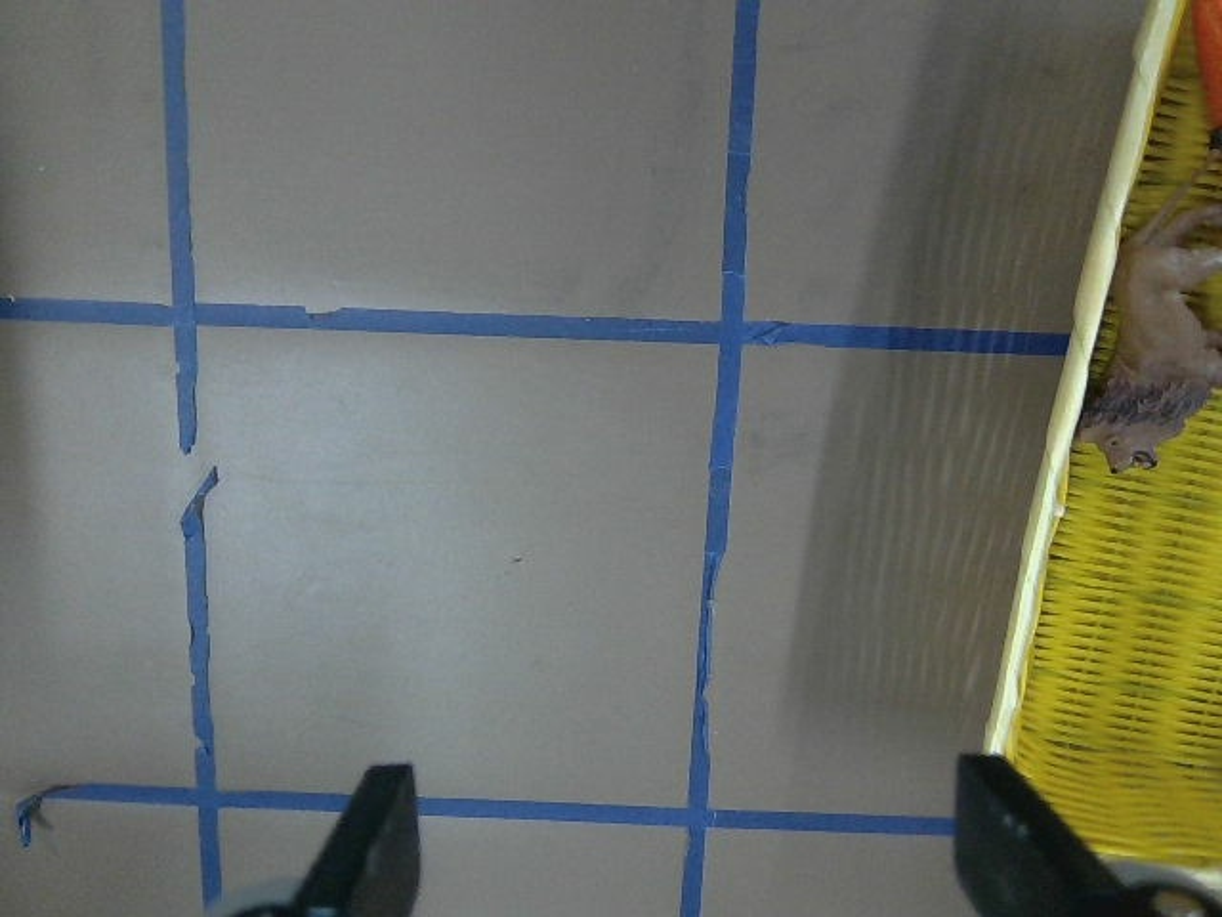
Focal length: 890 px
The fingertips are 25.3 cm off the work surface.
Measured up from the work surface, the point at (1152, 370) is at 3.6 cm.
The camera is 40.0 cm above the work surface.
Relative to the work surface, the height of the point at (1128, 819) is 4.7 cm.
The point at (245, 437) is 0.0 cm above the work surface.
